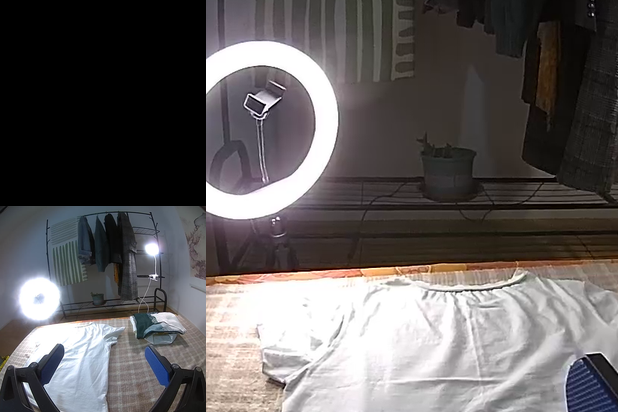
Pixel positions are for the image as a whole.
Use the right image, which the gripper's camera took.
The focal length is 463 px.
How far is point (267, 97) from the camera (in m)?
0.57
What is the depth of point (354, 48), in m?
1.08
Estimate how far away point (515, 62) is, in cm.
147.1
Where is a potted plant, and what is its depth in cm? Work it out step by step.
Position in the image: (448, 170)
Edges: (447, 143), (447, 202)
Size in pixels = 202 − 143 = 59 px
Physical size ≈ 15.4 cm
Depth = focal length × physical size ÷ size in pixels = 463 × 15.4 ÷ 59 = 120.9 cm
